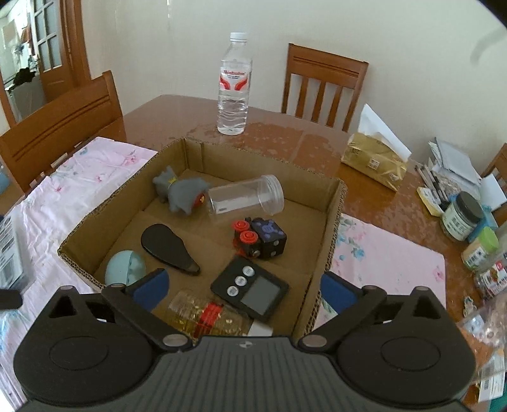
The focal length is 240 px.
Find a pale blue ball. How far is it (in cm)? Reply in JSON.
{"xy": [125, 273], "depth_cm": 22.6}
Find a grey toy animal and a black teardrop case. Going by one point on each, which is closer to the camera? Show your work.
Grey toy animal: at (184, 193), depth: about 28.6 cm
Black teardrop case: at (168, 249), depth: about 25.7 cm
Compare the depths: 25.7 < 28.6
Answer: black teardrop case
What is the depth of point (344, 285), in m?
0.106
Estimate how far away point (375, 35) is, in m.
0.706
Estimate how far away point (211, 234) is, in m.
0.297
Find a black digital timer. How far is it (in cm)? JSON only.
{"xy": [250, 290], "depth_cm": 23.4}
